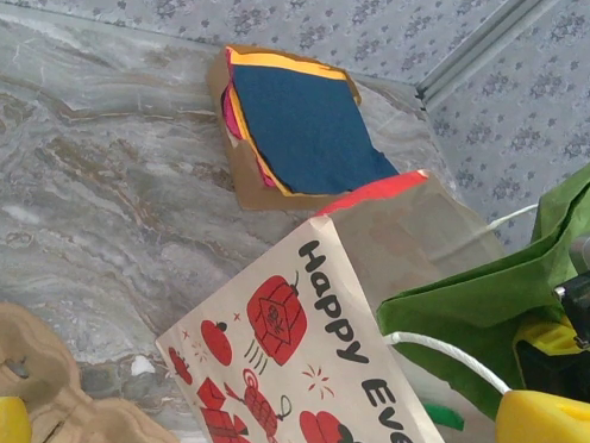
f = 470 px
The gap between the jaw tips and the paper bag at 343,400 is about 0.173 metres.
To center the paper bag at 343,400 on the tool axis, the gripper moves 0.046 metres right and 0.113 metres down.
